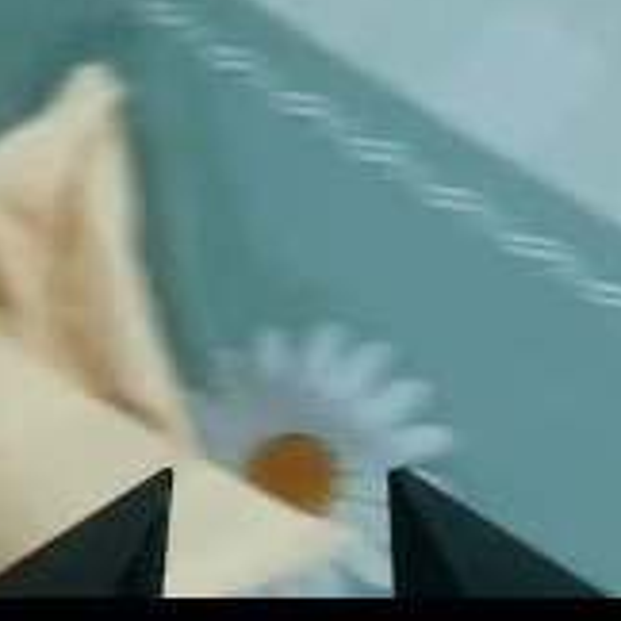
Range to the point at x=458, y=385?
(1) 33.0 cm
(2) 50.9 cm
Answer: (1)
Compute the depth of the point at x=55, y=67 in camera coordinates.
(1) 15.6 cm
(2) 36.2 cm
(3) 23.8 cm
Answer: (2)
What is the distance between the point at x=343, y=254 and the point at x=36, y=438, measured point to point?
(1) 6.7 cm
(2) 14.3 cm
(3) 3.2 cm
Answer: (2)
For this image, determine the depth of the point at x=343, y=254.
(1) 22.2 cm
(2) 33.7 cm
(3) 51.1 cm
(4) 14.6 cm
Answer: (2)
What's the z-distance of the point at x=404, y=86 from the camera?
(1) 32.2 cm
(2) 68.7 cm
Answer: (1)
Checking: how far is the point at x=36, y=438 from my camera right now?
(1) 21.9 cm
(2) 8.7 cm
(3) 34.8 cm
(4) 13.8 cm
Answer: (3)
